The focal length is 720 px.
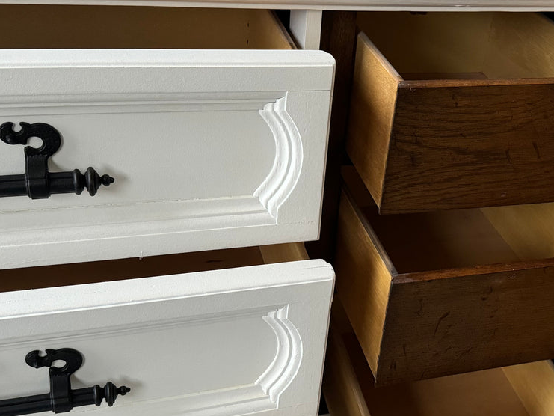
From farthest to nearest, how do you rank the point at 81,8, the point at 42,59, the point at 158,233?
the point at 81,8 → the point at 158,233 → the point at 42,59

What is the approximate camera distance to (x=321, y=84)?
596 mm

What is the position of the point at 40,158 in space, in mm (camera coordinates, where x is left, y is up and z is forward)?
(181, 39, 588)

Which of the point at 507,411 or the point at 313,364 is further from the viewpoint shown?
the point at 507,411

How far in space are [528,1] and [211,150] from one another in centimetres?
33

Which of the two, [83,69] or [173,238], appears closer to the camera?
[83,69]

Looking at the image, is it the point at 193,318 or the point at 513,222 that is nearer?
the point at 193,318

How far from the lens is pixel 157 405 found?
0.71 m

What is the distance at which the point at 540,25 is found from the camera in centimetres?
83

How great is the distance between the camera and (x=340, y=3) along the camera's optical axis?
0.62 meters

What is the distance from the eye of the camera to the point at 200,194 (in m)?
0.65

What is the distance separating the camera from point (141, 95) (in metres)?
0.57

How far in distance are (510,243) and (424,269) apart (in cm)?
15

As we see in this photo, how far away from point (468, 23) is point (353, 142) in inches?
13.4

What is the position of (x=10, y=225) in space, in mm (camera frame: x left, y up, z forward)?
(214, -14, 622)

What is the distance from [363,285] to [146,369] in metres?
0.24

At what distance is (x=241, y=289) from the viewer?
64 centimetres

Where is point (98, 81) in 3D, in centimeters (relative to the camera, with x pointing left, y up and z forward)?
(13, 9, 55)

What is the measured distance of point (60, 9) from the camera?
34.3 inches

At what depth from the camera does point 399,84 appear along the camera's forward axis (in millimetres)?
602

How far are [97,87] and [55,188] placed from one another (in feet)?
0.31

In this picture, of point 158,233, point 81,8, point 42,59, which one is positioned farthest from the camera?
point 81,8

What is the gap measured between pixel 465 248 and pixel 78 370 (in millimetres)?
552
